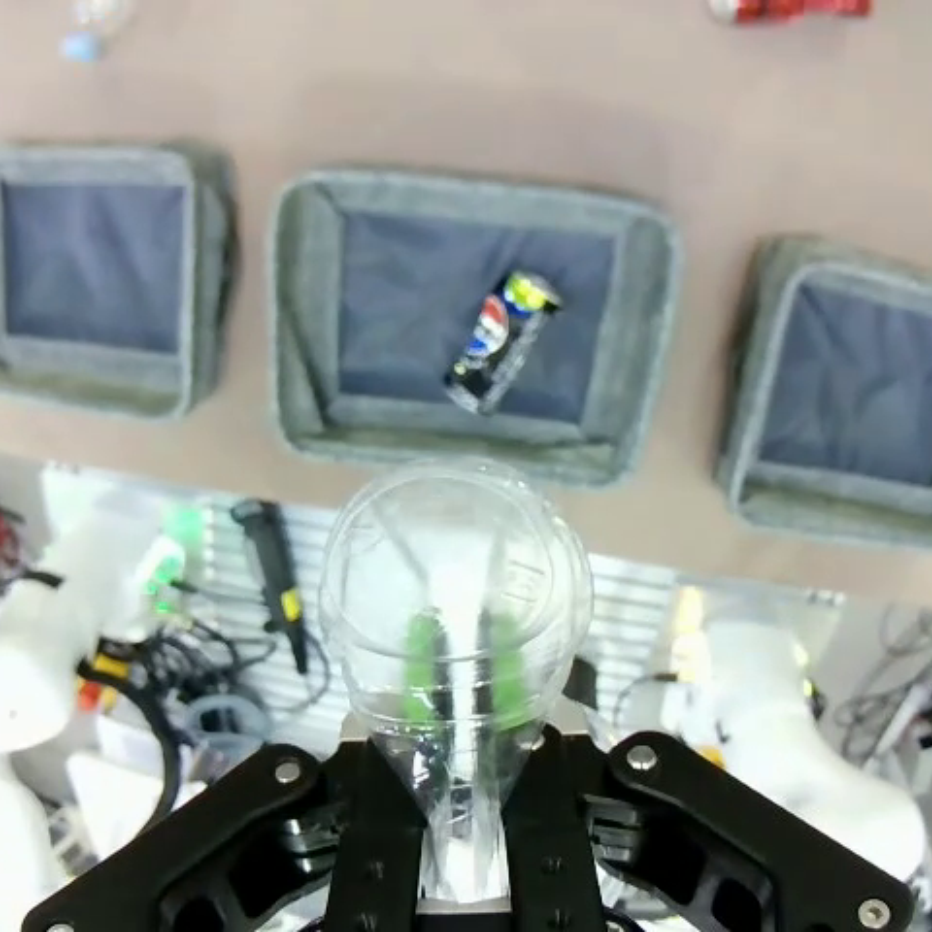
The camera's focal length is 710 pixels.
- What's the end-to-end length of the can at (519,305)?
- About 118 millimeters.
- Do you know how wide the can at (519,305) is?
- About 44 millimeters.
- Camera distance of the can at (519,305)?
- About 508 millimeters.
